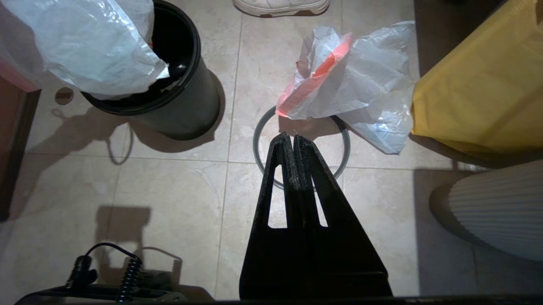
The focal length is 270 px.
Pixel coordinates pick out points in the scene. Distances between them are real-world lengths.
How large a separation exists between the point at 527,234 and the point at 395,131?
314 mm

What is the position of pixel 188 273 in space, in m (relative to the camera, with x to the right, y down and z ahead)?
(-0.210, 0.301, 0.681)

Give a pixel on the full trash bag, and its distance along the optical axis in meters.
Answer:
(352, 80), 0.509 meters

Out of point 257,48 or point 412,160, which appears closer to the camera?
point 412,160

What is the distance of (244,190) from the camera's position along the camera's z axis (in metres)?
0.72

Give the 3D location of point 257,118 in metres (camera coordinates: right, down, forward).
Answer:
(-0.042, -0.098, 0.759)

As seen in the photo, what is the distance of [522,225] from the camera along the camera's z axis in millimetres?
413

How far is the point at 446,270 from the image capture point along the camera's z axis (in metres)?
0.64

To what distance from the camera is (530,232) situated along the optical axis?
16.17 inches

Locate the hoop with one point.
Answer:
(259, 148)

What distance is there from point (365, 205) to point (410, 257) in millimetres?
158

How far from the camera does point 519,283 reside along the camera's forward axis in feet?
2.06

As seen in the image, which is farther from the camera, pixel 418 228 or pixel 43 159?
pixel 43 159

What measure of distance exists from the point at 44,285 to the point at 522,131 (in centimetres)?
114.0

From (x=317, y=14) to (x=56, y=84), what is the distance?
2.720ft

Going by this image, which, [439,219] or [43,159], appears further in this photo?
[43,159]

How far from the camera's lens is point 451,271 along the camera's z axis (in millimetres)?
639

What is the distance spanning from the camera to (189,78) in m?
0.52

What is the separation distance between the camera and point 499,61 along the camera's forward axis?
443 millimetres
